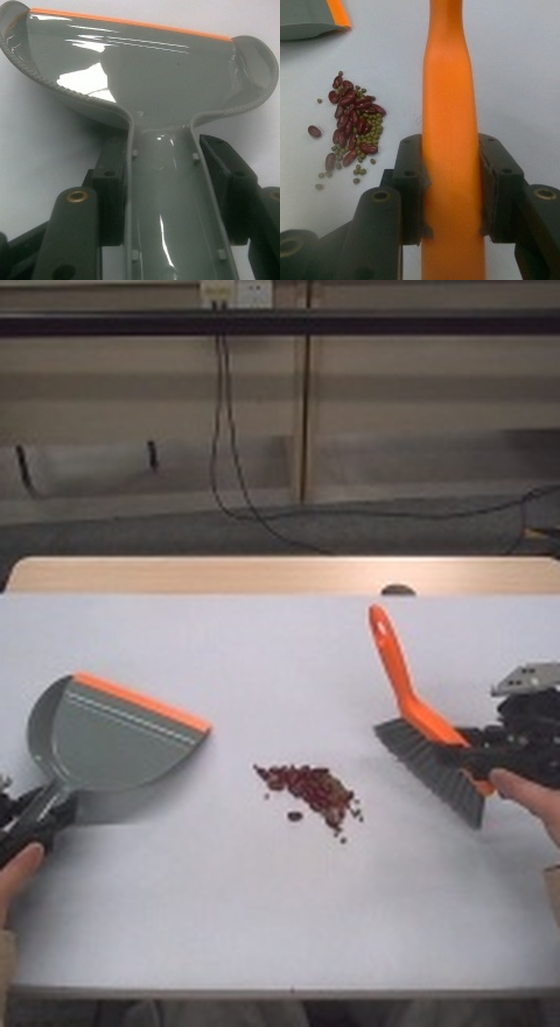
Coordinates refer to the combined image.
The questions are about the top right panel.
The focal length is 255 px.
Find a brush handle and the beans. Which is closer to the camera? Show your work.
Brush handle: at (448, 88), depth ≈ 9.9 cm
Beans: at (353, 125), depth ≈ 22.4 cm
Compare the depths: 9.9 < 22.4
Answer: brush handle
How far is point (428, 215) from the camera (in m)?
0.085
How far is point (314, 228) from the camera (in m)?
0.186
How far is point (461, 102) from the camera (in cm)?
9.7
